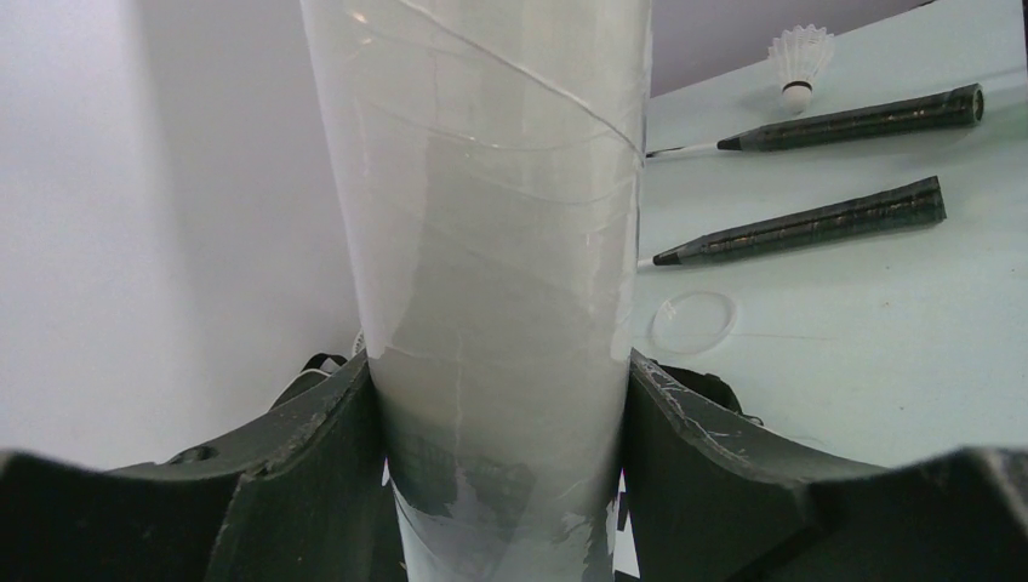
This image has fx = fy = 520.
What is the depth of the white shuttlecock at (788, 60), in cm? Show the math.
Physical size ≈ 5.5 cm
Endpoints: (768, 51), (817, 75)
Size in the image = √((817 − 768)² + (75 − 51)²) = 55 px
Depth = focal length × physical size ÷ size in the image = 520 × 5.5 ÷ 55 = 52.0 cm
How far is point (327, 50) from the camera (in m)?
0.080
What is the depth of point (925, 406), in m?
0.276
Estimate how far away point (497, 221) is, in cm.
8.3
